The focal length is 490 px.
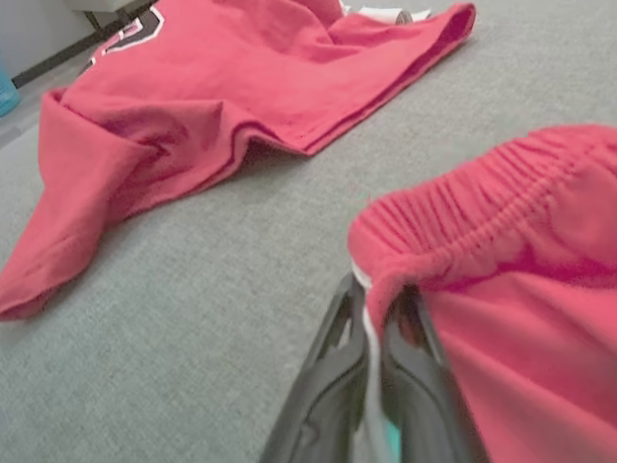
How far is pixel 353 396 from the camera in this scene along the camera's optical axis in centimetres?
7.4

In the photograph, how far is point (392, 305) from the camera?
0.295ft

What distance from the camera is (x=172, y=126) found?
25.0 centimetres

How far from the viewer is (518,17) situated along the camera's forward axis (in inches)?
11.25

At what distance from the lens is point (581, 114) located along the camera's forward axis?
0.615ft

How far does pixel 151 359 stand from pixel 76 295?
0.225ft

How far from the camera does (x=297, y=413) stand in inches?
2.75

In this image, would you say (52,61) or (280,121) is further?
(52,61)

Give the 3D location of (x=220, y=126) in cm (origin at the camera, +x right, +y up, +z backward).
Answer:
(-4.0, 4.9, -23.7)

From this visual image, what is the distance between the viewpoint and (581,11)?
267mm

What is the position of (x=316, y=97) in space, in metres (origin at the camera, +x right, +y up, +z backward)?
(0.005, 0.071, -0.263)

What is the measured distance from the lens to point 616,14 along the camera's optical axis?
0.828 feet

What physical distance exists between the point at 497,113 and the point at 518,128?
1.8 centimetres

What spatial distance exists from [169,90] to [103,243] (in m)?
0.086

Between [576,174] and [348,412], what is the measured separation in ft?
0.231

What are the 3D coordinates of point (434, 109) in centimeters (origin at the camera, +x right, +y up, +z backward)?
(6.0, 5.8, -22.8)

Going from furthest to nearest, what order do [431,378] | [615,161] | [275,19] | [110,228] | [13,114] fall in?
[13,114], [275,19], [110,228], [615,161], [431,378]

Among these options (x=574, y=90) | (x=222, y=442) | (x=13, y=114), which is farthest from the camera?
(x=13, y=114)

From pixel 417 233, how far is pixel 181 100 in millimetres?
173

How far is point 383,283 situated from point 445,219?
0.022 m

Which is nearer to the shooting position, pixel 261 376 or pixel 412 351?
pixel 412 351

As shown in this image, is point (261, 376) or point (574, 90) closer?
point (261, 376)

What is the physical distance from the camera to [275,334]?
0.549 feet
